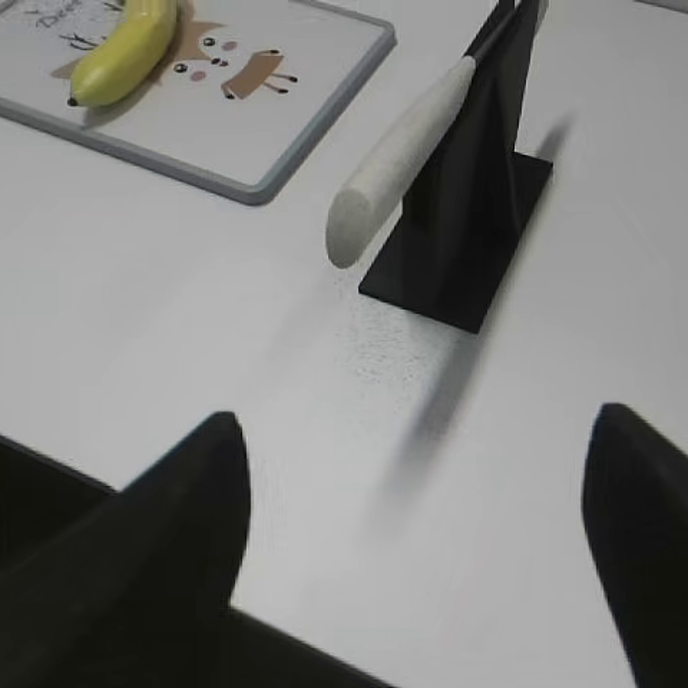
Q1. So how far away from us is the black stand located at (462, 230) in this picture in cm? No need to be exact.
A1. 41

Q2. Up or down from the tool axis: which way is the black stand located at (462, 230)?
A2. down

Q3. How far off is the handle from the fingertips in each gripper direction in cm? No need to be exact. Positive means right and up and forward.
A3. (-1, 2, 19)

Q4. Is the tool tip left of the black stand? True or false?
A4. True.

